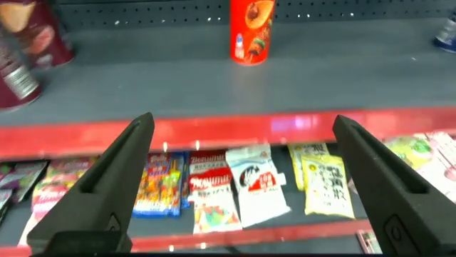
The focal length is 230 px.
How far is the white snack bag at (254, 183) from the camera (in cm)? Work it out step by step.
Real size ≈ 14.3 cm
Edges: (236, 188), (283, 177)
Size in the image = √((283 - 236)² + (188 - 177)²) = 48 px
Depth = focal length × real size / size in the image = 230 × 14.3 / 48 = 68.5 cm
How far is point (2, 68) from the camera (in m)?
0.289
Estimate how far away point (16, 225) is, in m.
0.632
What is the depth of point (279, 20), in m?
0.513
